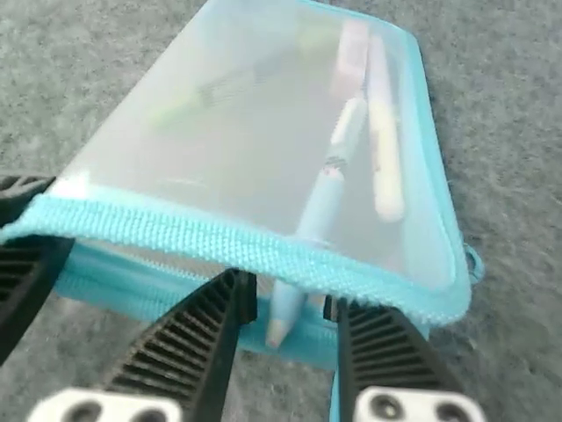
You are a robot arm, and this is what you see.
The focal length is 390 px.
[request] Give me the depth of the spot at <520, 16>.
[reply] 24.7 cm.
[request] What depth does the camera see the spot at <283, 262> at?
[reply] 10.0 cm.
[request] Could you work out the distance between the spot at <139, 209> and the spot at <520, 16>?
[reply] 26.3 cm.
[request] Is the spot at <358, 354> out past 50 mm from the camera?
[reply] Yes.
